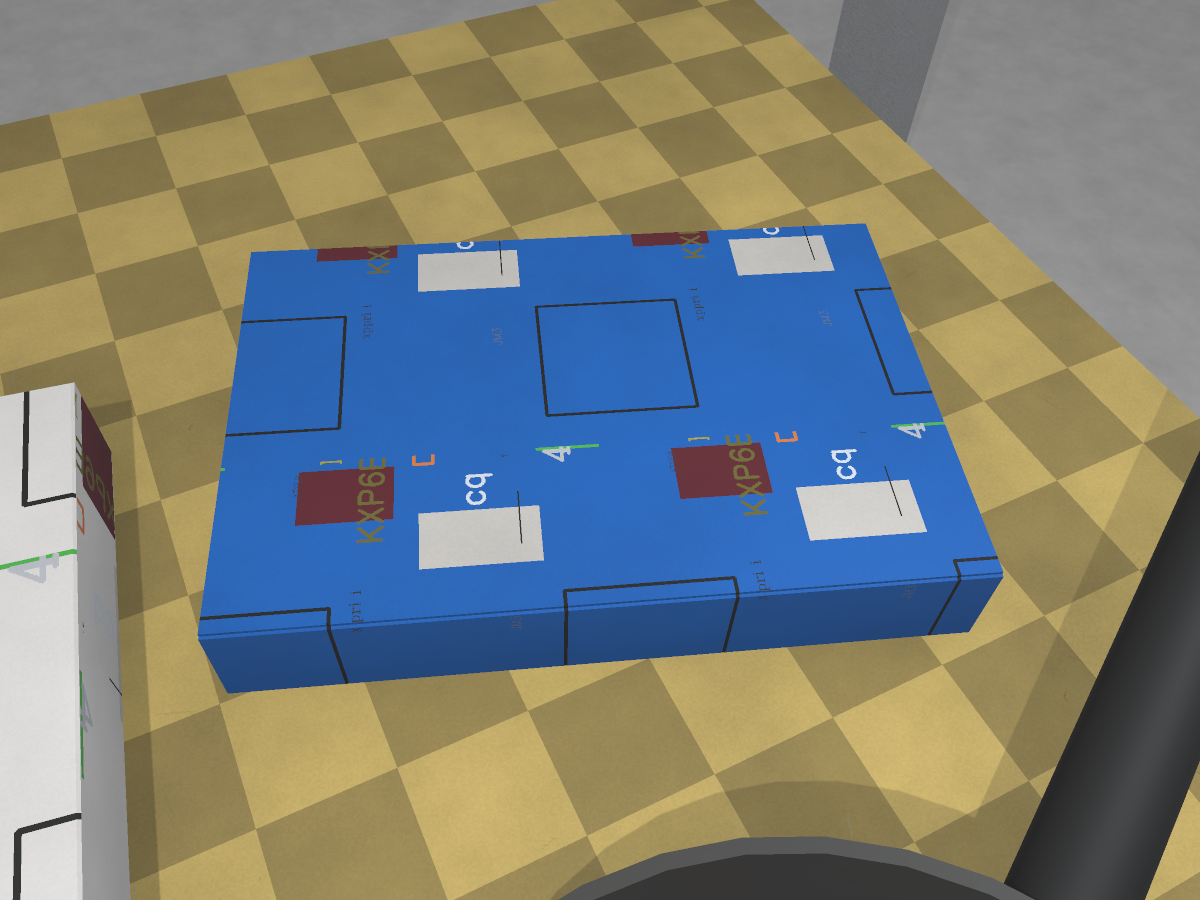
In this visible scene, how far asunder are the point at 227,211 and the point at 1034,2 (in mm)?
2043

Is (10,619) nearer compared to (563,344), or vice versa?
(10,619)

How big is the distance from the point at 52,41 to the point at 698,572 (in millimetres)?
1999

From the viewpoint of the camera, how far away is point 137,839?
279 mm

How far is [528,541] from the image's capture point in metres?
0.301

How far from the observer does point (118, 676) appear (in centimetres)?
30.3

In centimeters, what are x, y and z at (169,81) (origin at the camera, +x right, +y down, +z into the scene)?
(-72.8, -62.3, 180.2)

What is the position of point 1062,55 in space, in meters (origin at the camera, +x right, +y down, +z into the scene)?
(0.841, -0.717, 1.939)

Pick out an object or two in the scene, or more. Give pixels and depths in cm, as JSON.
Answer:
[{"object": "book", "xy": [579, 459], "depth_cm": 31.9}]

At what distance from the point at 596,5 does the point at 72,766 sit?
434 mm

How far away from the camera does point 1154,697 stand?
0.657 ft

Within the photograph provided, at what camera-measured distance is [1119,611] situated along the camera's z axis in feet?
1.085

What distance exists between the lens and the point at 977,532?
12.10 inches

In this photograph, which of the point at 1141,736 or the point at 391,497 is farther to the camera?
the point at 391,497

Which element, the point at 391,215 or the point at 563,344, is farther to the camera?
the point at 391,215

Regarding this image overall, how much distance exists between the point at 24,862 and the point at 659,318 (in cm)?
23.4

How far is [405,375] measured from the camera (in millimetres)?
338

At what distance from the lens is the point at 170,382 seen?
0.376 metres
